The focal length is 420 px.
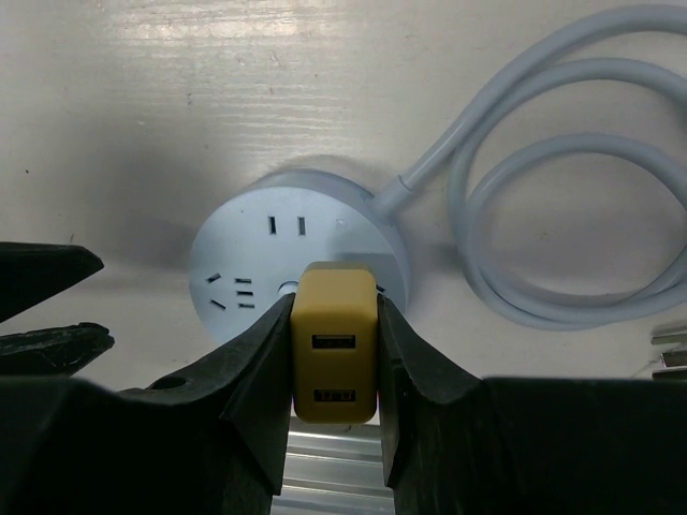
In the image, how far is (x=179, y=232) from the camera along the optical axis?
0.22m

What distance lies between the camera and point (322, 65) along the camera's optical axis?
17.7 centimetres

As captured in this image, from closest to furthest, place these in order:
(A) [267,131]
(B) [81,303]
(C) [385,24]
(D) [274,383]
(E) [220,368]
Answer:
1. (E) [220,368]
2. (D) [274,383]
3. (C) [385,24]
4. (A) [267,131]
5. (B) [81,303]

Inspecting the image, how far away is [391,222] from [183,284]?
121 mm

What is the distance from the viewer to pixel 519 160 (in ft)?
0.58

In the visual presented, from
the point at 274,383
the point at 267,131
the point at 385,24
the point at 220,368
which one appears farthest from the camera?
the point at 267,131

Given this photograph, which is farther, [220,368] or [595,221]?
[595,221]

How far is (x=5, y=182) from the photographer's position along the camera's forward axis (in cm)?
22.4

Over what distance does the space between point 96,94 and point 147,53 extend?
3.5 centimetres

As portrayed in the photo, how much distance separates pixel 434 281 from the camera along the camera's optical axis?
0.671 feet

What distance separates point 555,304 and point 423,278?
0.208 feet

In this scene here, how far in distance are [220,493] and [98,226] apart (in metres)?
0.20

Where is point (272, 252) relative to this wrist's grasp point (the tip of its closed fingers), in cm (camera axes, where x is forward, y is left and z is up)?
(3.1, 2.9, 2.0)

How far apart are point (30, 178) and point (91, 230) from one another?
0.132ft

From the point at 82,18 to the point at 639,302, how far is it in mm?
278

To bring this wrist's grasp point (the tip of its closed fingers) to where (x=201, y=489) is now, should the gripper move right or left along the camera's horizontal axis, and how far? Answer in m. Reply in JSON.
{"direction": "left", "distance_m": 0.018}

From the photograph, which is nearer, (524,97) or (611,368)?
(524,97)

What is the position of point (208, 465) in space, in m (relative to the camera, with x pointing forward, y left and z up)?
(0.063, 0.022, -0.032)

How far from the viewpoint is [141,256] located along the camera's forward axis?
227 millimetres

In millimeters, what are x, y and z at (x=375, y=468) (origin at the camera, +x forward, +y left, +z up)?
(255, -14, -129)

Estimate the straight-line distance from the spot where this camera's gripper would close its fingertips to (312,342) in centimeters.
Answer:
3.0

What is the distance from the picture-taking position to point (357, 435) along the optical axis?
9.77 inches

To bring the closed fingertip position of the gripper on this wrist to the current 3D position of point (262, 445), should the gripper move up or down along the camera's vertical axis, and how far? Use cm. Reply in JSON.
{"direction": "down", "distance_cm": 2.5}

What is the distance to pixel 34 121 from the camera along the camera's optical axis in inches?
8.19

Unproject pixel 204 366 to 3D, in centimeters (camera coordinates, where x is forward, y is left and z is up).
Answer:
(8.6, 3.0, -2.3)

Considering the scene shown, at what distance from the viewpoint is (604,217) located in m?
0.18

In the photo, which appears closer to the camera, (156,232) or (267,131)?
(267,131)
